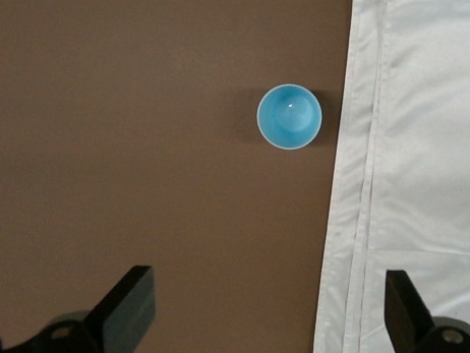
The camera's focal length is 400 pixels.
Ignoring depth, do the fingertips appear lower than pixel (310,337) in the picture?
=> No
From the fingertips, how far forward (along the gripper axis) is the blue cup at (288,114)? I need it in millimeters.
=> About 387 mm
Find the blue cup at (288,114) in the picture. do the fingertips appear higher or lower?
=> Lower
